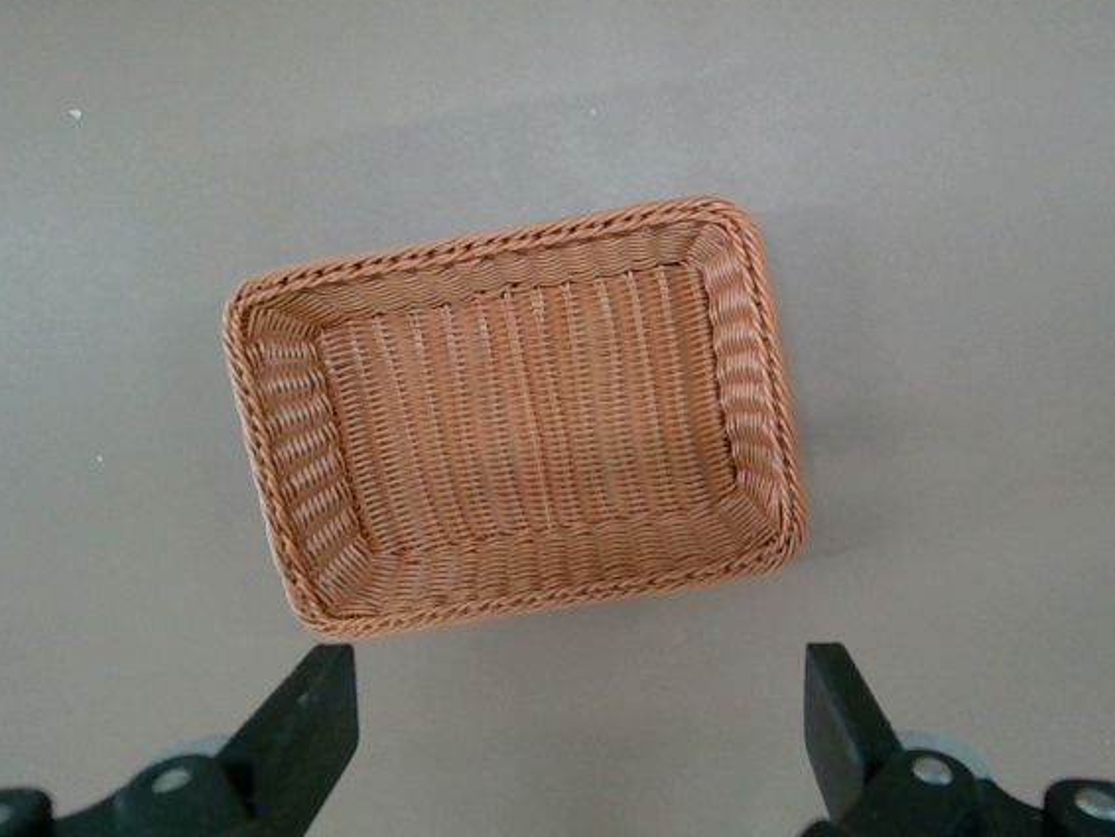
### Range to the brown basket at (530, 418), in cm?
Looks like 54.5 cm.

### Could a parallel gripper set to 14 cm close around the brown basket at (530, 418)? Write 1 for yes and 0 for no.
0

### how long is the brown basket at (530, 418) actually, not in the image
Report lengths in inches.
13.4 in end to end.

